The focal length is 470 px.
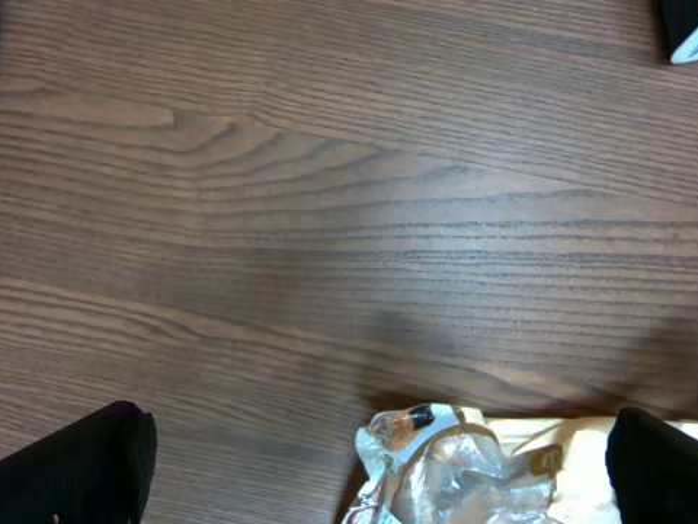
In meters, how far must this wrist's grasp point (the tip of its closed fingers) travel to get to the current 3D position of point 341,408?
0.211

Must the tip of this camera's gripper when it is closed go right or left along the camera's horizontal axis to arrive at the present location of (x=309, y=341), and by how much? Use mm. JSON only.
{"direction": "left", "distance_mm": 28}

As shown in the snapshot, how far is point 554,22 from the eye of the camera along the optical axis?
290mm

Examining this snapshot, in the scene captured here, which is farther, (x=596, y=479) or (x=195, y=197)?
(x=195, y=197)

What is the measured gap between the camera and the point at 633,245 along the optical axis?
0.947ft

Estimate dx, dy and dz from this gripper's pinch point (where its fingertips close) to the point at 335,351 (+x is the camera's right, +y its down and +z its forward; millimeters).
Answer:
(-12, 22, 203)

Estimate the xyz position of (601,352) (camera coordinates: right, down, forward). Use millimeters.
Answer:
(160, 57, 290)

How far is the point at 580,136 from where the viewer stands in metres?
0.290

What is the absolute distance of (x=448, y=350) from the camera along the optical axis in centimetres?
29.5

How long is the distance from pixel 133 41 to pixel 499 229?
0.852ft

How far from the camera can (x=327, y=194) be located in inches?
11.72

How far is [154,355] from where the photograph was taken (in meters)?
0.303

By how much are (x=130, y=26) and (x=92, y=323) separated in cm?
18.9

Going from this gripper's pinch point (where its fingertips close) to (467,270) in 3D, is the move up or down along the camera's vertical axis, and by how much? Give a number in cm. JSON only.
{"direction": "up", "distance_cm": 2.9}

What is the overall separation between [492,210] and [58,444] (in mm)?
263

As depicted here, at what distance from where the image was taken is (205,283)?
0.302 metres

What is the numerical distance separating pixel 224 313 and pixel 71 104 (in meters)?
0.164

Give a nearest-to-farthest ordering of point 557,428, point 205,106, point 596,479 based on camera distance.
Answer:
point 596,479 → point 557,428 → point 205,106

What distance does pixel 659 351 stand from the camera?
0.288 meters

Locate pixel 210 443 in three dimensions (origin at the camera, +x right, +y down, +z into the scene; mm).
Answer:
(-88, 115, 302)

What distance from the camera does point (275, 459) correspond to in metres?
0.300

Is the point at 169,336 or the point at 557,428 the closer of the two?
the point at 557,428

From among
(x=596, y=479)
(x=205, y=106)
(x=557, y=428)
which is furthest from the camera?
(x=205, y=106)

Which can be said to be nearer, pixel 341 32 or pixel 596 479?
pixel 596 479

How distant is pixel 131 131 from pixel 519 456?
12.02 inches

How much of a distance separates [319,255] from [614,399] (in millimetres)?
208

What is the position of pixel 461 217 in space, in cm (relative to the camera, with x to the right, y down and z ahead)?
(7.1, -2.8, 29.4)
